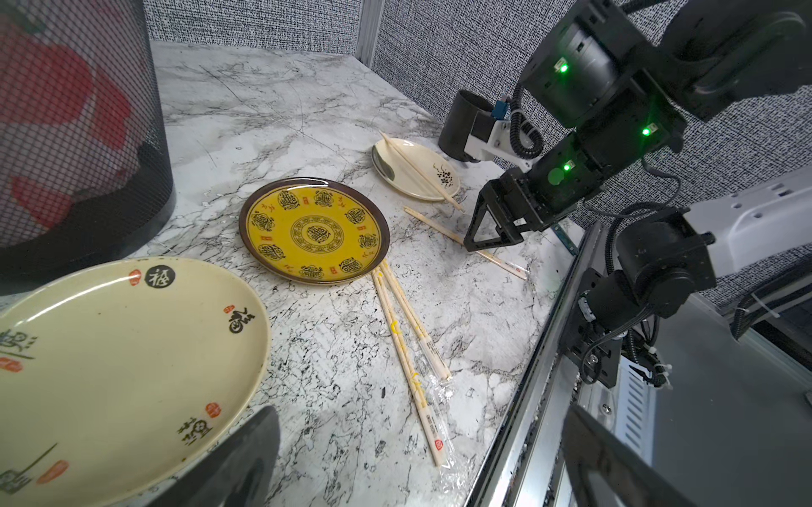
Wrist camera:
Relative to the end effector, the cream plate at pixel (x=390, y=164) falls on the left.
Laterally, the yellow plate at pixel (x=314, y=229) lies away from the gripper tips by 4.3 inches left.
In the end effector frame, the vertical misalignment between the approach axis and the cream plate at pixel (x=390, y=164) is 0.4 inches up.
